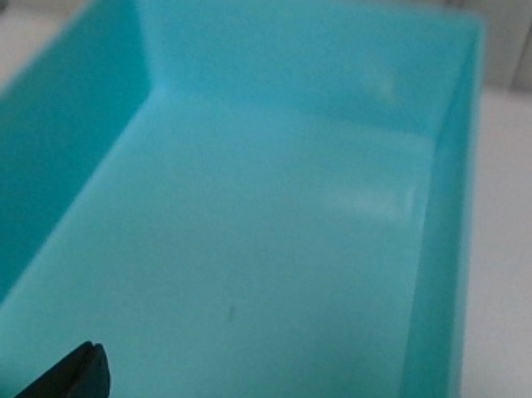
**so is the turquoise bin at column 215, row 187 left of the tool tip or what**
Yes

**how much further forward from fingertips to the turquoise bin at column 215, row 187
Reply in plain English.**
Looking down the gripper's axis, the fingertips are behind the turquoise bin at column 215, row 187 by 29.9 centimeters.

